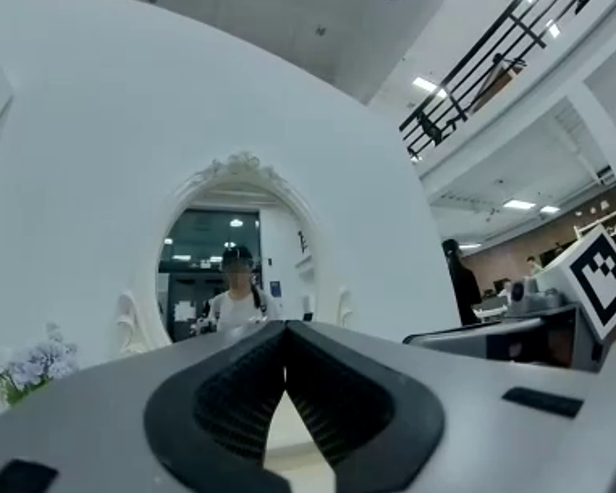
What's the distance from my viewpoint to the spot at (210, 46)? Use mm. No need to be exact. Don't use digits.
Eight hundred eighty-nine millimetres.
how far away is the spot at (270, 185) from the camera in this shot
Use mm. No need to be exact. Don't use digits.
Seven hundred forty-one millimetres.
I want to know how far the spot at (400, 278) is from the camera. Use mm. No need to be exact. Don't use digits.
Eight hundred eighty-three millimetres.
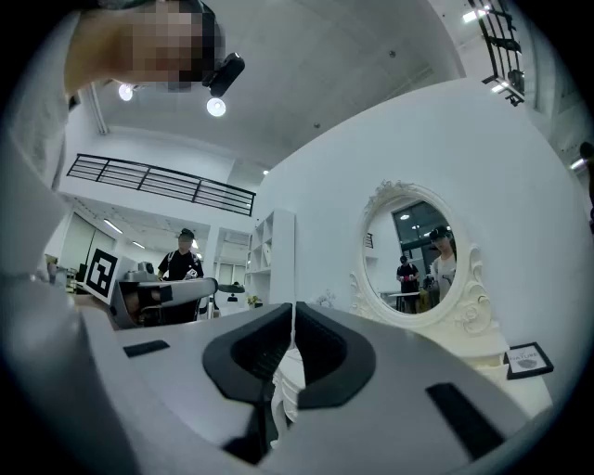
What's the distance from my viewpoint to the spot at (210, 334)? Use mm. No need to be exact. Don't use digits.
Fifty-four millimetres.
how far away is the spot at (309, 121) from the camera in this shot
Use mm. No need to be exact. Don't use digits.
Three thousand six hundred seven millimetres.
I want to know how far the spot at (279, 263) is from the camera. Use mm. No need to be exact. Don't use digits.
One thousand two hundred eighty-three millimetres.
